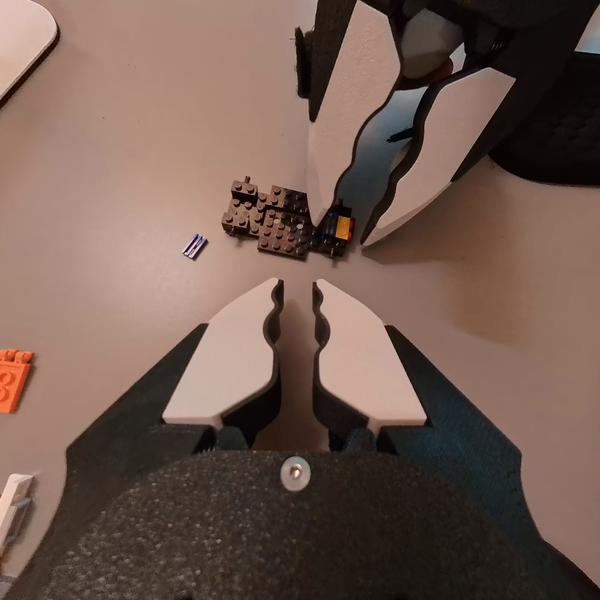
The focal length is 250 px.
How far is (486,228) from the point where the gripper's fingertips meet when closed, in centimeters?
15.7

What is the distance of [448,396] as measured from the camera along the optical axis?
6.9 centimetres

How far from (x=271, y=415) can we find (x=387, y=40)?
0.144 meters

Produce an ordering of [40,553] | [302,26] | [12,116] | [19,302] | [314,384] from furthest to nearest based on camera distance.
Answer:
[302,26] → [12,116] → [19,302] → [314,384] → [40,553]

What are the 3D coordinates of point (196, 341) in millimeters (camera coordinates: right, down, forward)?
(-35, 14, 85)

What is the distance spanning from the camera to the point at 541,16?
0.087 m

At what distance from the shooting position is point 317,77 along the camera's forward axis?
108 mm

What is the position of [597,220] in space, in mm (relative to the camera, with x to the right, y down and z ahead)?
(241, -65, 204)

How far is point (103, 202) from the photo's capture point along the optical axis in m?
0.162

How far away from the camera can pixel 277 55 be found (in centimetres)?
20.9

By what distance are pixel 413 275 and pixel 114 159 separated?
219mm

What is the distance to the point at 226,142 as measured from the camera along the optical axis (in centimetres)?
18.4

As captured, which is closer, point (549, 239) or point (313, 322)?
point (313, 322)

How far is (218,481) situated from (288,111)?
0.235m

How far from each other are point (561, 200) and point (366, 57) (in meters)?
0.213

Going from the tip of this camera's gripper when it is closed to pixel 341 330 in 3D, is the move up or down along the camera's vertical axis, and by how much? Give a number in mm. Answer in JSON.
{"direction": "down", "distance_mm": 20}

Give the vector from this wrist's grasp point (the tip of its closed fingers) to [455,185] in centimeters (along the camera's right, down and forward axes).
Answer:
(12.3, -8.0, 5.4)

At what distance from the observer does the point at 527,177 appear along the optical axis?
204mm

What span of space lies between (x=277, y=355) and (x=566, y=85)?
0.330 m

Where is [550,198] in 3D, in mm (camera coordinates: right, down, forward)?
(203, -82, 204)

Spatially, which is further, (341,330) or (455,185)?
(455,185)

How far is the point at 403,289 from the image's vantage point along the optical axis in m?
0.171

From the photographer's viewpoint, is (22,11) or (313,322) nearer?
(313,322)

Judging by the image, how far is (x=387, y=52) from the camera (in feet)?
0.329

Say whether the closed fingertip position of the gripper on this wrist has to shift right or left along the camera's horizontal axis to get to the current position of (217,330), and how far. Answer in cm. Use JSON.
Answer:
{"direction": "left", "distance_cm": 2.8}

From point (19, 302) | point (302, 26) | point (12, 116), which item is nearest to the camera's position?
point (19, 302)
